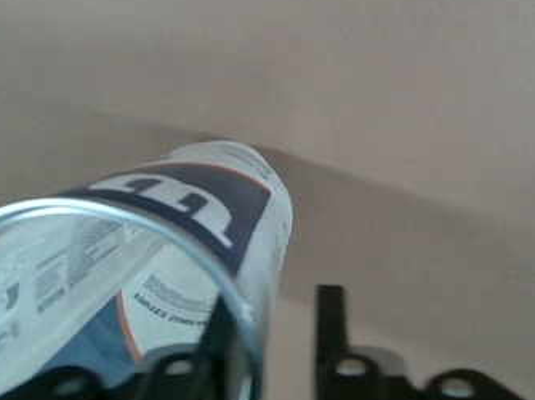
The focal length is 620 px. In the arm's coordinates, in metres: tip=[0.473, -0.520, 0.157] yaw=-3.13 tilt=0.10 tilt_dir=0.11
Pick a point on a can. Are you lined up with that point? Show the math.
Can: at (168, 234)
Going straight down, the gripper lands at: (329, 198)
Offset right in the image: about -0.020 m
Offset up in the image: about 0.038 m, after correcting for the viewing angle (in raw pixels, the point is below the landing spot)
Image right, in the arm's axes = (cos(yaw), sin(yaw)) = (cos(-3.13), sin(-3.13)) = (-1.000, -0.012)
Image up, in the arm's axes = (-sin(yaw), cos(yaw)) = (0.012, -1.000)
Move = offset right * image right + offset up * image up = -0.020 * (-1.000, -0.012) + 0.038 * (0.012, -1.000) = (0.020, -0.038) m
New position = tip + move = (0.473, -0.520) + (0.020, -0.038) = (0.493, -0.558) m
Length of the move = sqrt(0.020^2 + (-0.038)^2) = 0.043 m
Lined up (within 0.02 m)? 0.043 >= 0.02, so no
